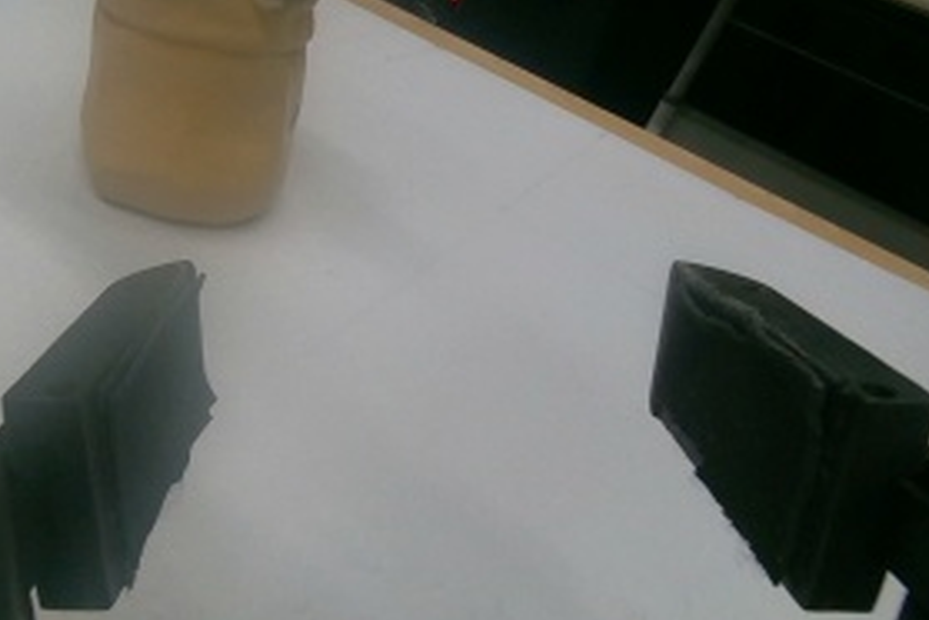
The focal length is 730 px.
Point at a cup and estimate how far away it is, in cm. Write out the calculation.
Location: (191, 75)
Endpoints: (90, 43), (306, 63)
Span in the image = sqrt((306 - 90)^2 + (63 - 43)^2) = 217 px
Actual span: about 6.4 cm
Distance from the camera = focal length * actual span / span in the image = 730 * 6.4 / 217 = 21.5 cm
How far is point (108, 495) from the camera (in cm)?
7.0
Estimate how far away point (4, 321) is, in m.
0.185
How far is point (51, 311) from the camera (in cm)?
19.2
